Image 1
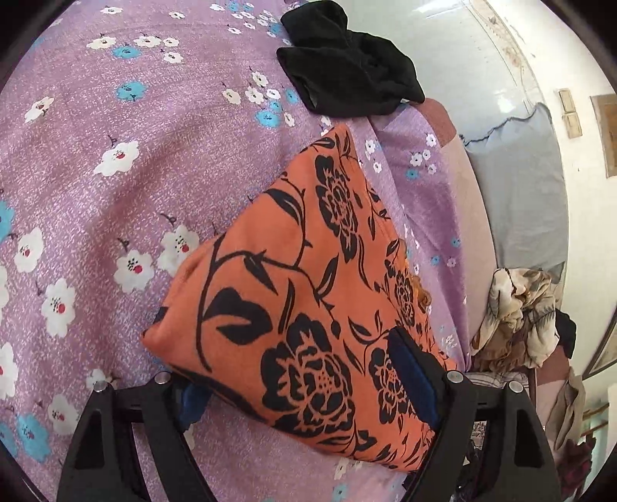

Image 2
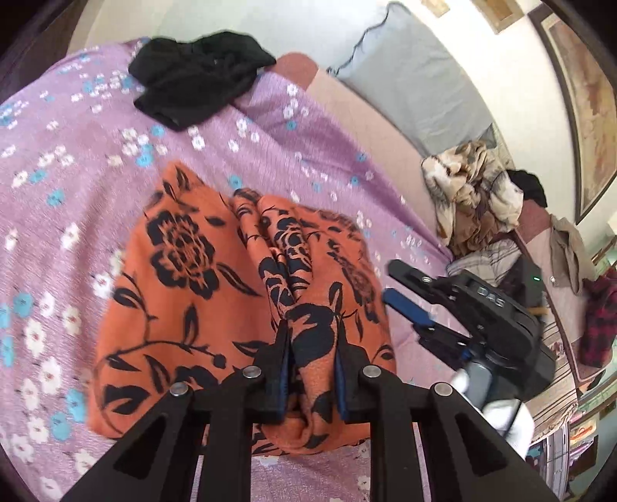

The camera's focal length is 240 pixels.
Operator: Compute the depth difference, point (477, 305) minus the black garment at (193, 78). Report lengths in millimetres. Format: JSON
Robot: {"result_mm": -140}
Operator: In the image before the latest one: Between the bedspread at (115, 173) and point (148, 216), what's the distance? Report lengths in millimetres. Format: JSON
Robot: {"result_mm": 28}
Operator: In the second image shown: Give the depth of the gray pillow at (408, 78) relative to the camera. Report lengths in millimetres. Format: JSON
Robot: {"result_mm": 442}
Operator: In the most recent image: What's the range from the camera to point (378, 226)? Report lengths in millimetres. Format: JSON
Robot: {"result_mm": 502}
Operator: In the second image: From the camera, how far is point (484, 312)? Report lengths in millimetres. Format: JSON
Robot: {"result_mm": 113}
